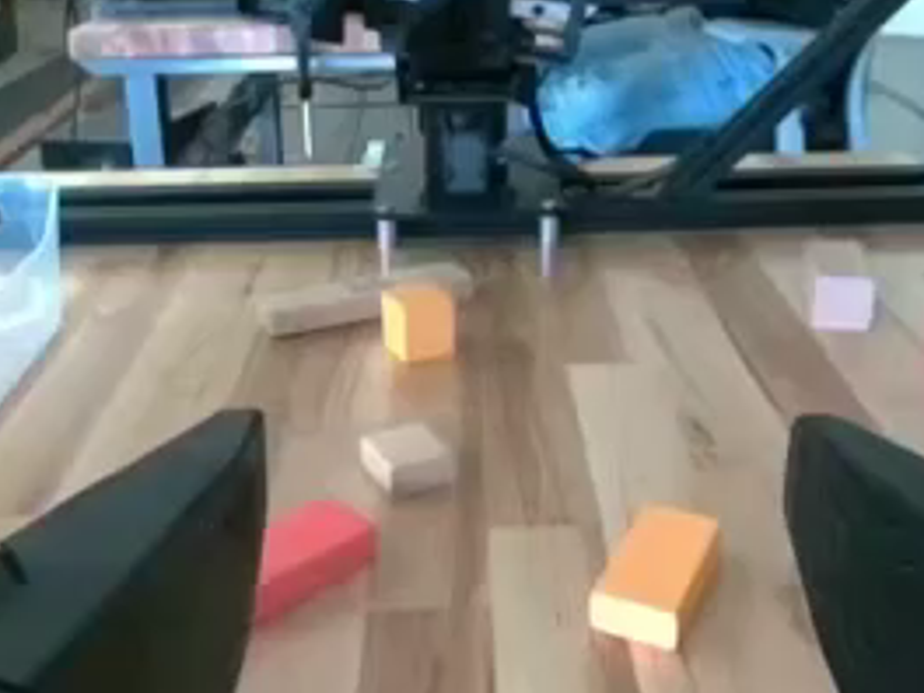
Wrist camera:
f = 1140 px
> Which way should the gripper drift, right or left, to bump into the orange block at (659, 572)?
right
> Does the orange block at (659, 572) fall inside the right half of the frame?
yes
